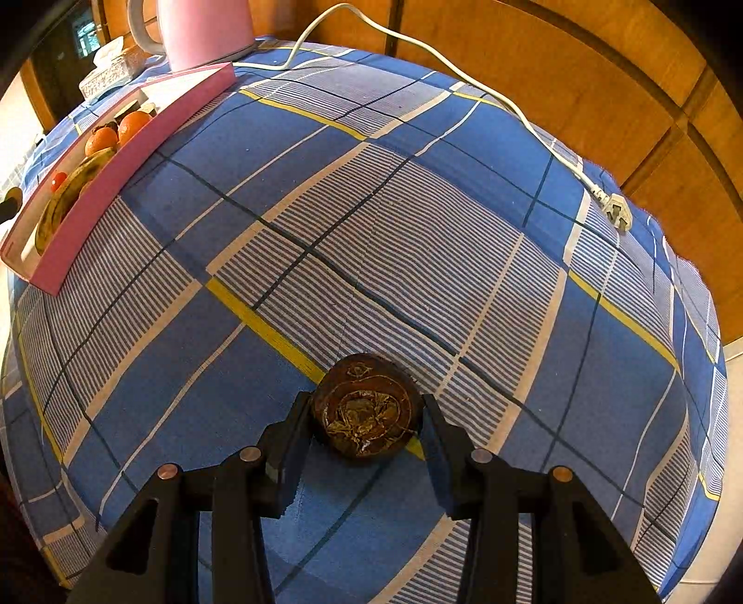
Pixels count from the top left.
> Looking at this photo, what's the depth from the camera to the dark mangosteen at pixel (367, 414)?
10.1 cm
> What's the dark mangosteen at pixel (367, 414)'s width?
4.2 cm
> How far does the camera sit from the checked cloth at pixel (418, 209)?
16.7 cm
